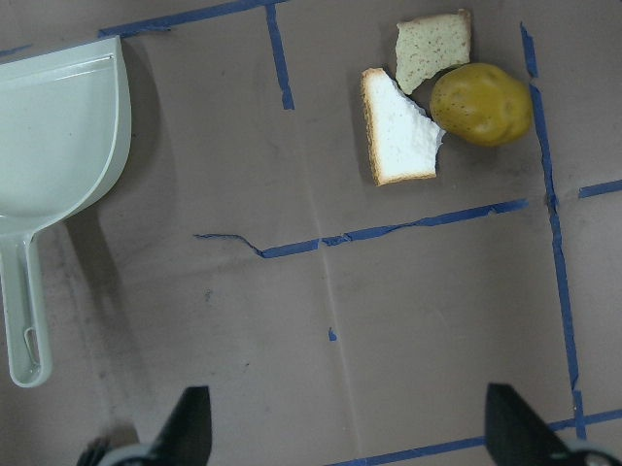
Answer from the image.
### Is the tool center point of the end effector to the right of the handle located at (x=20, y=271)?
Yep.

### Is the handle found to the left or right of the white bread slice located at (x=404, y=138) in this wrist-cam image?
Left.

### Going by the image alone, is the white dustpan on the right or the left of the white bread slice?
Left.

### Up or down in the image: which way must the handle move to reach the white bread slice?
Up.

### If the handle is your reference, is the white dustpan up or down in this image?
Up.

